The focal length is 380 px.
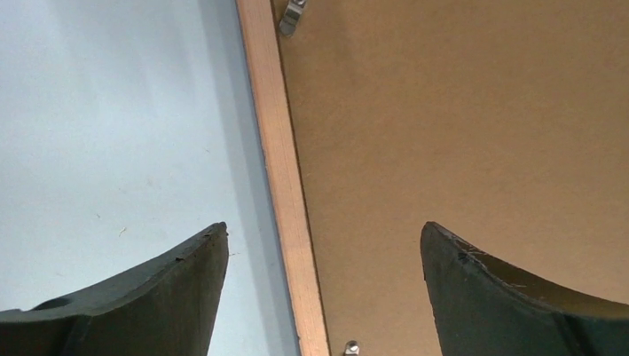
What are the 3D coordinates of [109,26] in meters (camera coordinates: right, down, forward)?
(-0.095, -0.071, 0.181)

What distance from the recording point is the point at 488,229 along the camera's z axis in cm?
23.6

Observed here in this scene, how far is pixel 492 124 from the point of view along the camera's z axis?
225mm

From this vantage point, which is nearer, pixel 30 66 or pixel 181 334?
pixel 181 334

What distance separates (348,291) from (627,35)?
237 millimetres

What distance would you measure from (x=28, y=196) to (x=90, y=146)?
0.037 m

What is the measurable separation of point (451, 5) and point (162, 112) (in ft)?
0.536

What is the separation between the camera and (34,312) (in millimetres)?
70

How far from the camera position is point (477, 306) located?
91mm

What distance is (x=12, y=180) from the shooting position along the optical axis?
0.183m

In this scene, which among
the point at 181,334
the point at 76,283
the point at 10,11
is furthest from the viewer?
the point at 76,283

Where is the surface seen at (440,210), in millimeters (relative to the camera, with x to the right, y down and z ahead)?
(76, 20, 227)

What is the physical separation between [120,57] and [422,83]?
0.155 m

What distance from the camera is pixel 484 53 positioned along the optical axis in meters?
0.216

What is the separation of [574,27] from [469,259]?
0.203 meters

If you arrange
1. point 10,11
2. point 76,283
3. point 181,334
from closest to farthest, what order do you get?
point 181,334 → point 10,11 → point 76,283

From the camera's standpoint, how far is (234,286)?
0.694 ft

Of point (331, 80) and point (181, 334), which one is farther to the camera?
point (331, 80)

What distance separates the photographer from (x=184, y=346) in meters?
0.104

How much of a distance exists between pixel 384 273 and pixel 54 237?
0.176 metres

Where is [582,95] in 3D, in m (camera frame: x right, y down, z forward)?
(0.169, -0.052, 0.234)

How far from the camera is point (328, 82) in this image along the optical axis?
0.203 metres

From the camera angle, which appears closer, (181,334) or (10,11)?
(181,334)
